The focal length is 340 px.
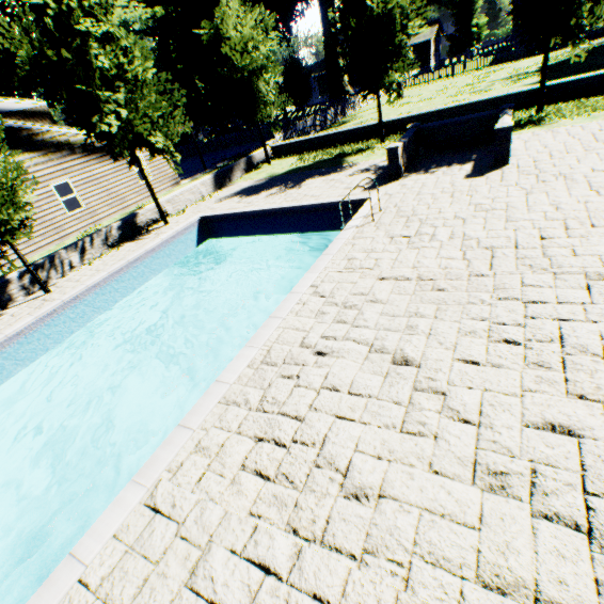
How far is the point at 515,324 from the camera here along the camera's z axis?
4712 millimetres

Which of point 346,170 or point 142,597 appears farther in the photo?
point 346,170

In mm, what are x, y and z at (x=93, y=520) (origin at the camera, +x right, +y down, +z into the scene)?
(-3577, 3745, 5618)

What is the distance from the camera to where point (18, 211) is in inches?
377

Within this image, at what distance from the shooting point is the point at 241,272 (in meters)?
15.2

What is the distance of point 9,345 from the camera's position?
29.3 feet

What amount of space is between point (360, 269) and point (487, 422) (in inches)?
162

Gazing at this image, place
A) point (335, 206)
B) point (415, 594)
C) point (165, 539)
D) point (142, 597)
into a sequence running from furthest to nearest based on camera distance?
point (335, 206) > point (165, 539) > point (142, 597) > point (415, 594)

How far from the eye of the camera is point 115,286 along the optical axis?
11477 millimetres

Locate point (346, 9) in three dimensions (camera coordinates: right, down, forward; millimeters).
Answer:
(1807, -12017, 14655)

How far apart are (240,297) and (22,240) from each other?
460 inches

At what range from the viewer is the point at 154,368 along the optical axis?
955 centimetres

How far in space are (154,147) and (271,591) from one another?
14.5 meters

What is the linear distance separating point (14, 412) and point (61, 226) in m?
11.8

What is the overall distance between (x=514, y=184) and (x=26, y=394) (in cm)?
1429

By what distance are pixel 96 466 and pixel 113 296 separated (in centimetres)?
630

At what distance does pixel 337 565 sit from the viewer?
111 inches

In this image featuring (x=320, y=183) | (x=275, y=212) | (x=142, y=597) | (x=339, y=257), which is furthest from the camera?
(x=320, y=183)

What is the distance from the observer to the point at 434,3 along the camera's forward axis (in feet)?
217

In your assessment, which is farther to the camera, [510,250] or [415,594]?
[510,250]

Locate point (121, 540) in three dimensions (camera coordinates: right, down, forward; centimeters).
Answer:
(-189, 250, 343)

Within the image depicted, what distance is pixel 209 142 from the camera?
3872 centimetres

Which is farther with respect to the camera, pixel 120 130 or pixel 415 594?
pixel 120 130
